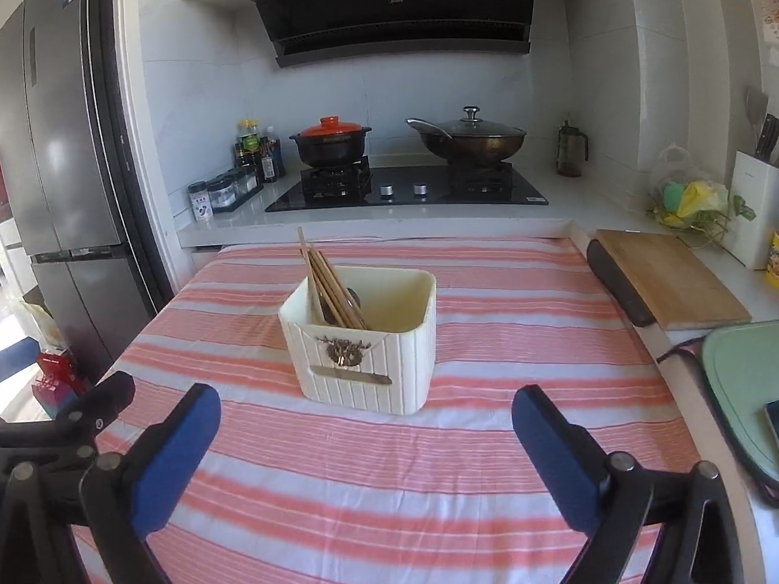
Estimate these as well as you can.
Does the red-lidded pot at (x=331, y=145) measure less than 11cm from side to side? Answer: no
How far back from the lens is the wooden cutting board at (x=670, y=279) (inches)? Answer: about 16.6in
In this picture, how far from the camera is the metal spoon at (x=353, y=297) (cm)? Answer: about 46.6cm
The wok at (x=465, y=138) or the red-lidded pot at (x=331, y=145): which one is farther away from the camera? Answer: the red-lidded pot
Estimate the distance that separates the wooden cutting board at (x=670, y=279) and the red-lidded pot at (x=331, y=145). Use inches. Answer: about 35.2in
